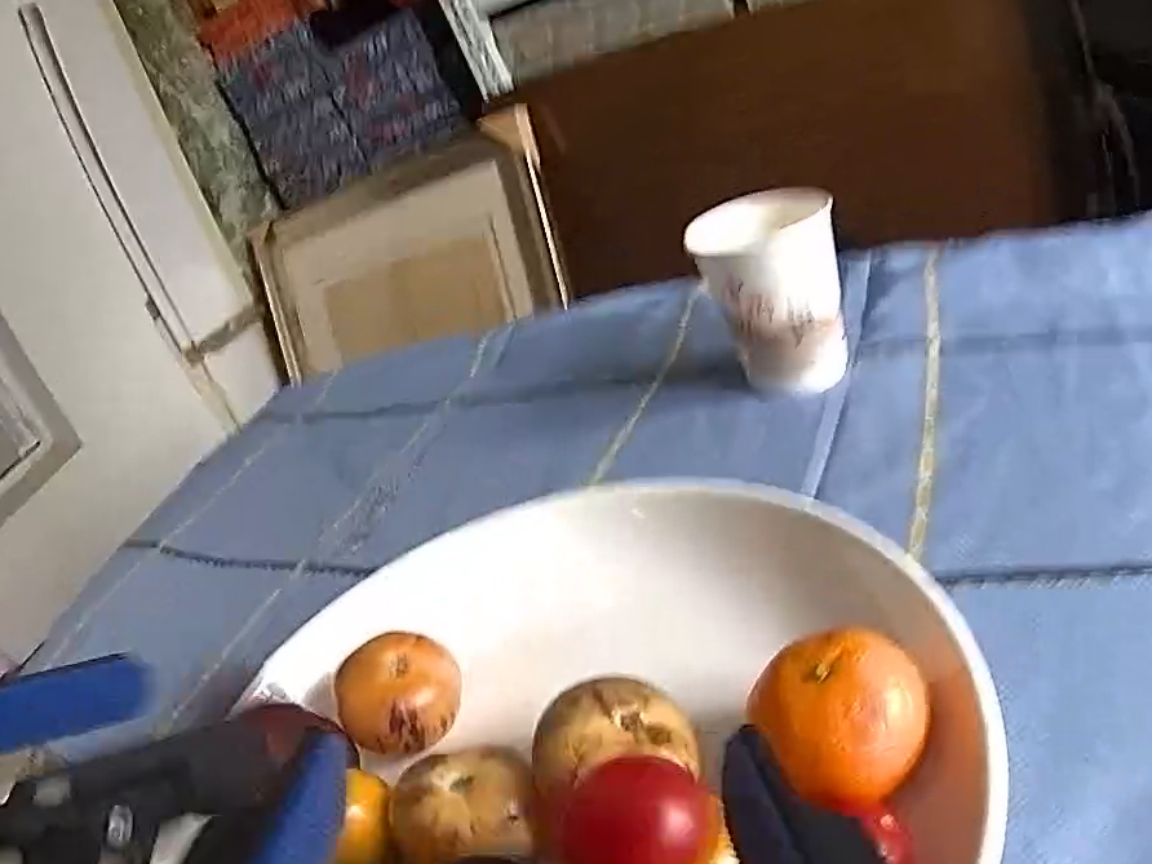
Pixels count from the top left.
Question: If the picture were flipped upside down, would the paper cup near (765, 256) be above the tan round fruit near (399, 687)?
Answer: No

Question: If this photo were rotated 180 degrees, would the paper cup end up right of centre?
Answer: No

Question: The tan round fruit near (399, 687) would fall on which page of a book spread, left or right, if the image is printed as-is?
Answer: Left

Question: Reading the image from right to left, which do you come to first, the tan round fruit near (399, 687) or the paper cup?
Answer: The paper cup

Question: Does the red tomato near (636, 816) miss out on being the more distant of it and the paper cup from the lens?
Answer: Yes

